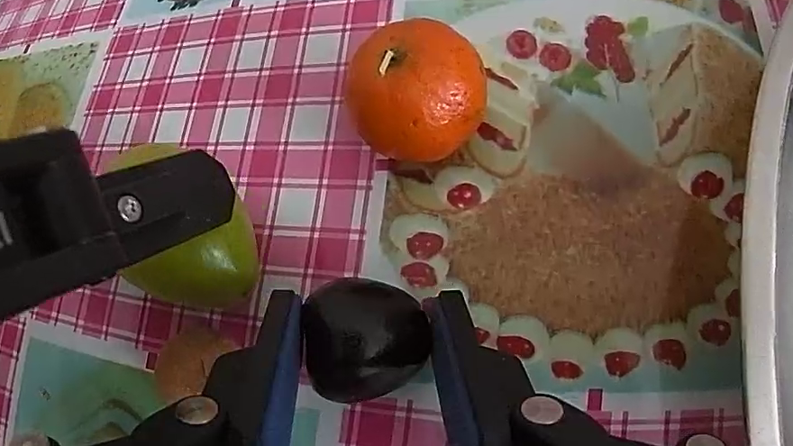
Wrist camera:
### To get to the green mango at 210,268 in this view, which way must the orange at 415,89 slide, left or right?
left

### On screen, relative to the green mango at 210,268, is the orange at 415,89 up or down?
up

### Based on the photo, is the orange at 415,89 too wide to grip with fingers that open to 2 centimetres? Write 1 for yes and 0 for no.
1

